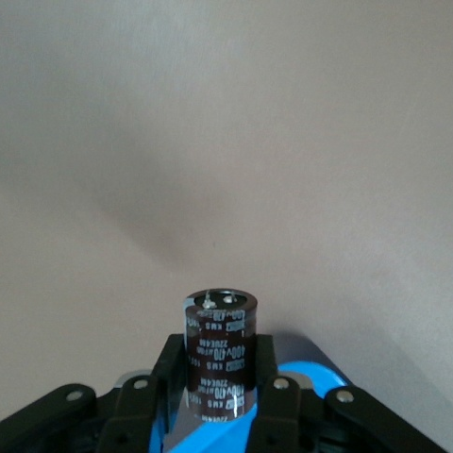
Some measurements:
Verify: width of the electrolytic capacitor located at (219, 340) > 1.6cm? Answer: yes
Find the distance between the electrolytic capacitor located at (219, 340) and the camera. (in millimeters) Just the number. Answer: 137
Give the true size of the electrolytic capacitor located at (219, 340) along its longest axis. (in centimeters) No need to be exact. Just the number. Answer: 5
